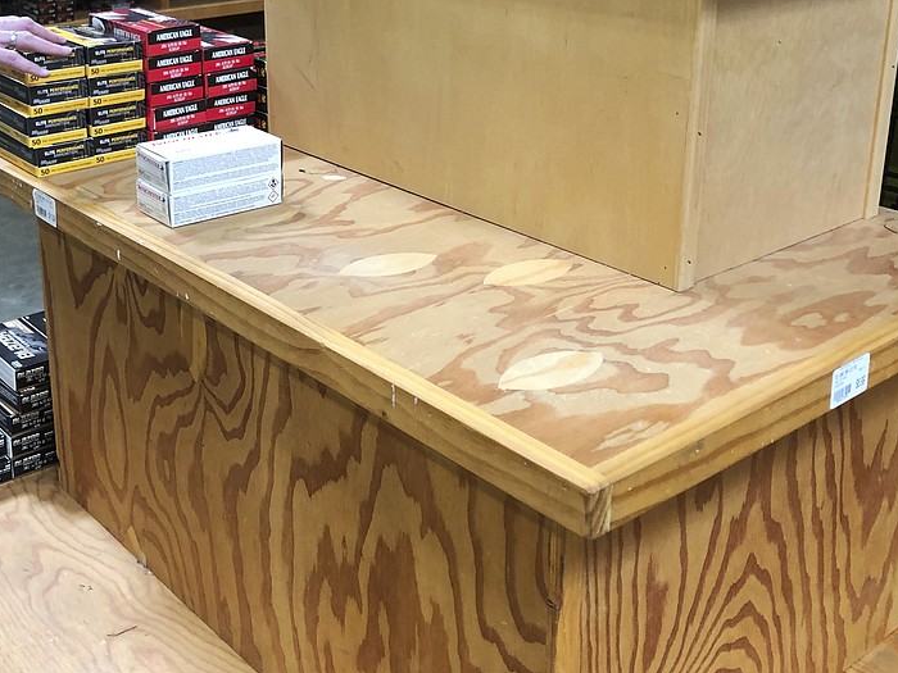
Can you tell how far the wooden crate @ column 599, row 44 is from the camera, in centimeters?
approximately 177 cm
